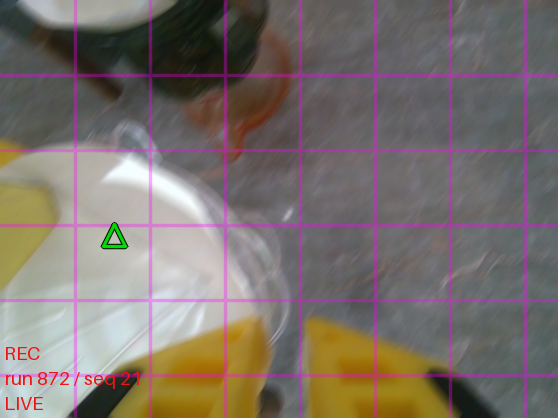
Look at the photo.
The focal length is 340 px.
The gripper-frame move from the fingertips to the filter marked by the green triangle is 2.6 inches left, 0.1 inches up and 1.8 inches forward.
